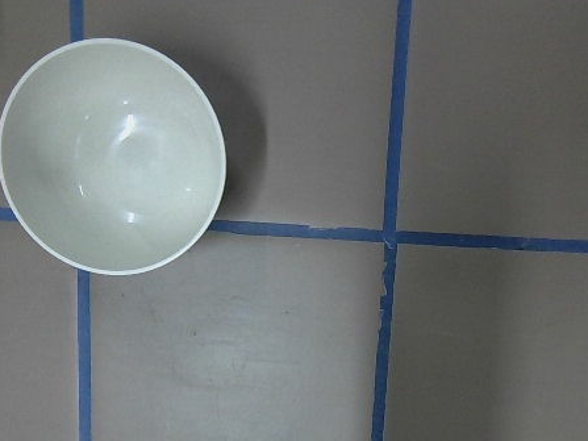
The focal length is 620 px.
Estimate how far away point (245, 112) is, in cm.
46.3
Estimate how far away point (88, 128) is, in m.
0.46
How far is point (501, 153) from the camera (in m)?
0.46
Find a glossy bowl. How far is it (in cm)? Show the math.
Pixel: (113, 153)
Opposite edges: (31, 235), (190, 77)
Apparent span = √((190 - 31)² + (235 - 77)²) = 224 px
Real span ≈ 15.6 cm
Depth = focal length × real span / apparent span = 620 × 15.6 / 224 = 43.2 cm
